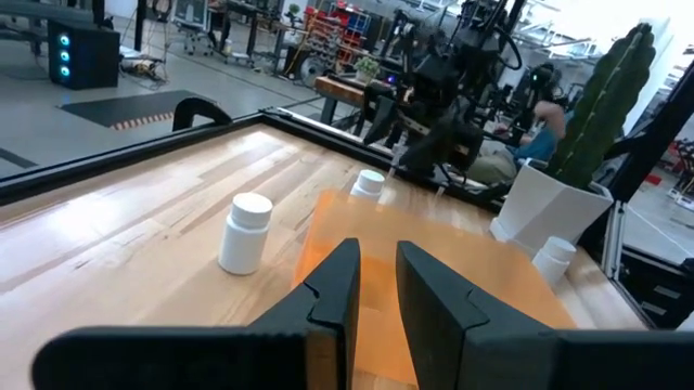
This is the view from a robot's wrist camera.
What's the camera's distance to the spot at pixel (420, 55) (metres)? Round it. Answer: 0.50 m
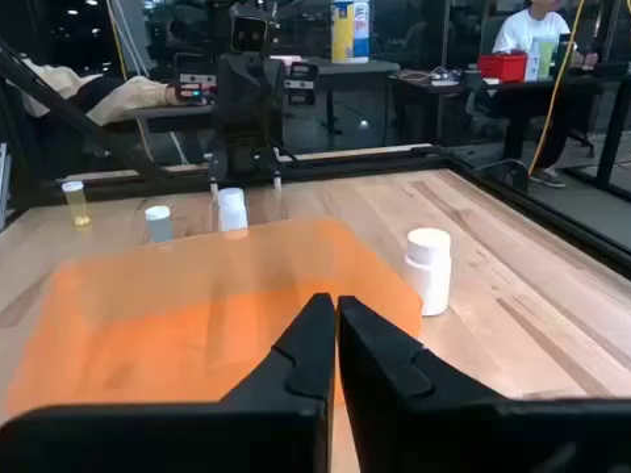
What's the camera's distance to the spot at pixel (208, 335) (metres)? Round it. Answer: 0.37 m
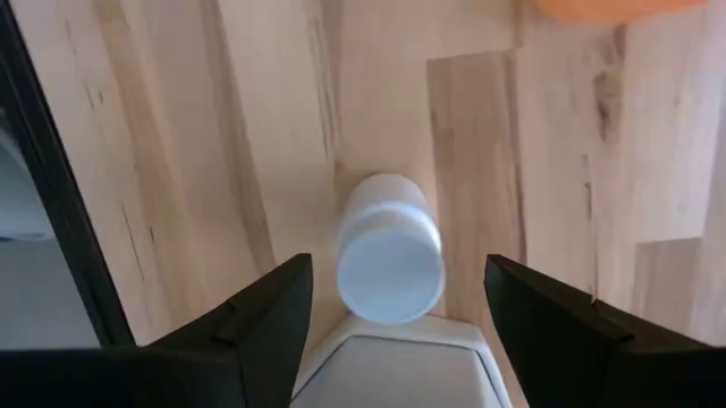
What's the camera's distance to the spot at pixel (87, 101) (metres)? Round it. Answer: 0.17 m
